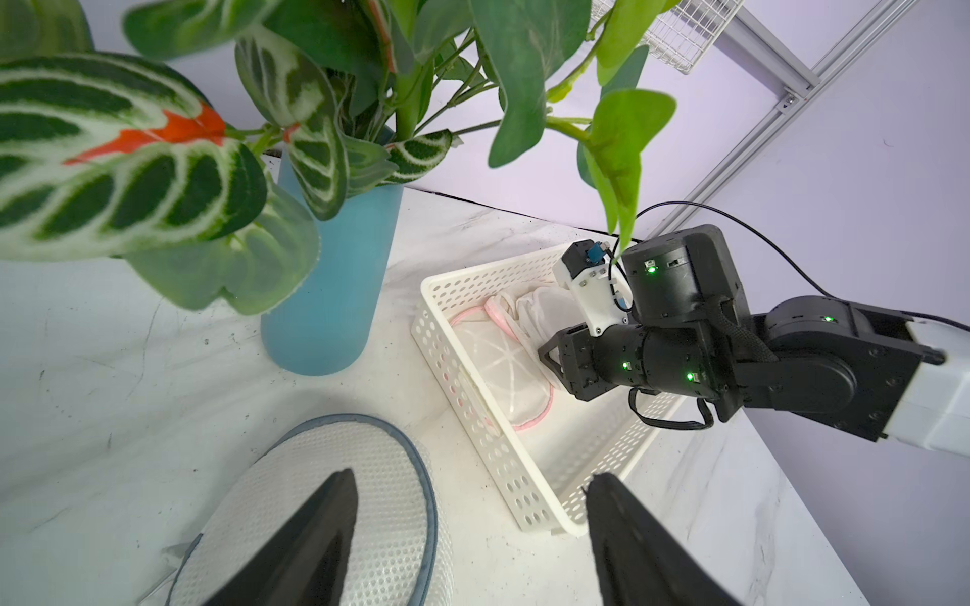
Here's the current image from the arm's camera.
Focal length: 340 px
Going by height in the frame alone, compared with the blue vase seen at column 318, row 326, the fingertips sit lower.
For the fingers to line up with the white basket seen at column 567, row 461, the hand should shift 10.5 cm to the right.
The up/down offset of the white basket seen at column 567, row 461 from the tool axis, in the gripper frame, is 24.9 cm down.
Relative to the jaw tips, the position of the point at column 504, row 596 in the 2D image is lower.
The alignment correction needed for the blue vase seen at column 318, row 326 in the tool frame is 12.8 cm to the left and 5.6 cm down.
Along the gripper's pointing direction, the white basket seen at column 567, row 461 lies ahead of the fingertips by 21.1 cm.
